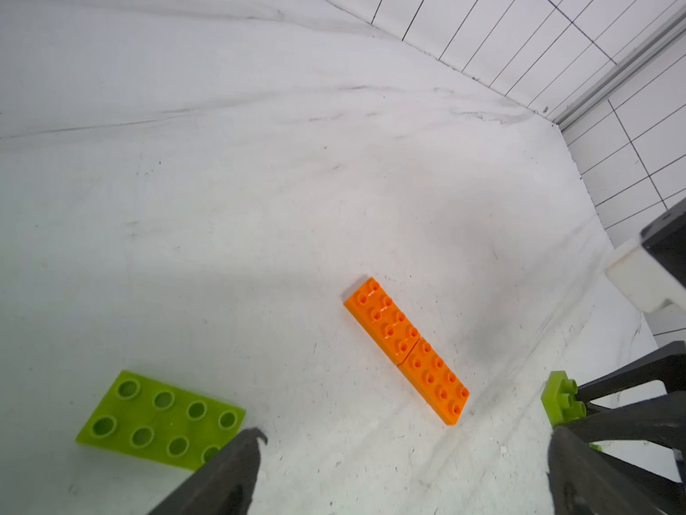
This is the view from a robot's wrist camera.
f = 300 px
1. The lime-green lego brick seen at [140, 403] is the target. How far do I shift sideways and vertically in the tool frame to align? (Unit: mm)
left: 121 / down: 34
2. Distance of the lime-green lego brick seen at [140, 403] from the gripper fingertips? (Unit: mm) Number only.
132
